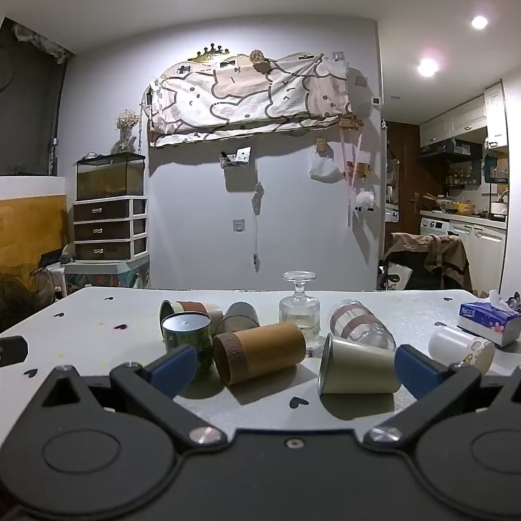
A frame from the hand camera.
[request] If the robot visits the green patterned cup at [187, 333] first and then the beige metal cup at [357, 366], which way does it travel between them, left or right?
[reply] right
[request] To get the white cup at [460, 348] sliding toward the brown ribbed-sleeve cup at [259, 352], which side of it do I hit, right or left, camera view?
[reply] right
[request] If the image were cropped to keep only x >= width / 2, would the beige metal cup at [357, 366] be cut out?
[reply] no
[request] If a vertical line is drawn on the image halfway between the grey cup at [242, 315] and the white cup at [460, 348], is the white cup at [460, 348] to its left or right?
[reply] right
